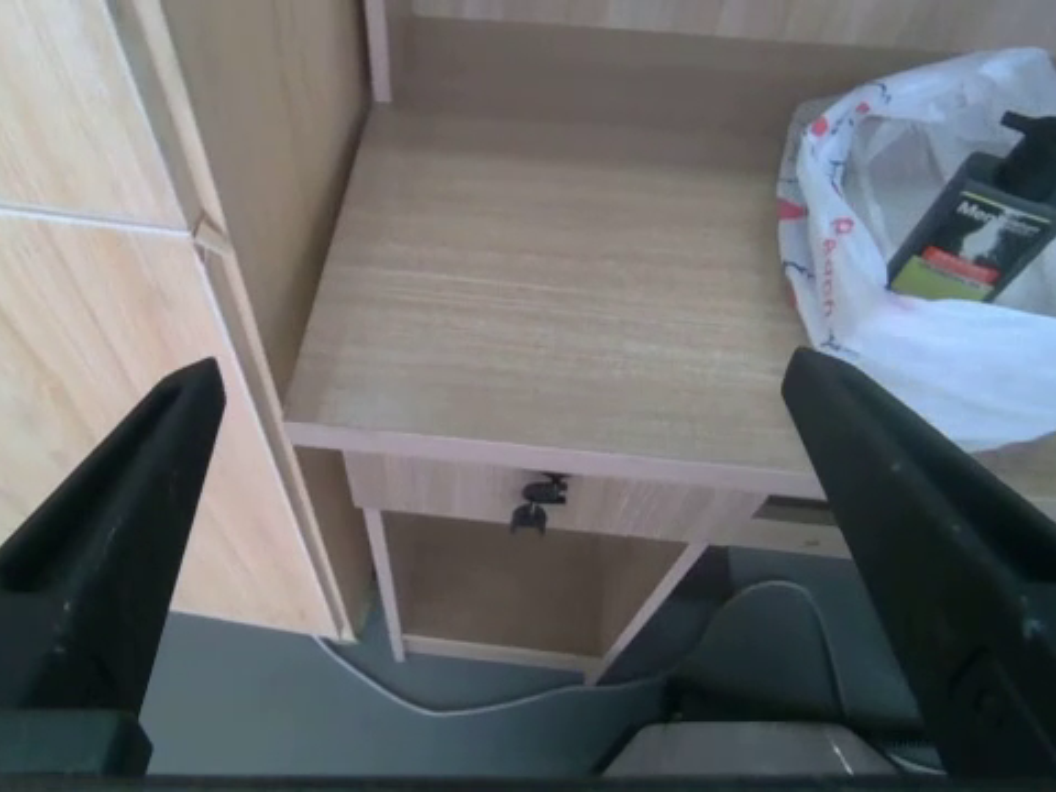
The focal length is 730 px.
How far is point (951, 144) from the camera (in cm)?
58.7
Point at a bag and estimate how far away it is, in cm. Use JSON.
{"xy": [993, 364], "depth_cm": 39.3}
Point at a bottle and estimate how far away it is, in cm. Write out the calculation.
Position in the image: (997, 212)
Edge pixels: (951, 179), (1042, 247)
Size in pixels = √((1042 - 951)² + (247 - 179)²) = 114 px
Actual size ≈ 6.7 cm
Depth = focal length × actual size / size in pixels = 730 × 6.7 / 114 = 42.9 cm
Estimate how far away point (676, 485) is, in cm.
49.0
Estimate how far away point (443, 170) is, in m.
0.576
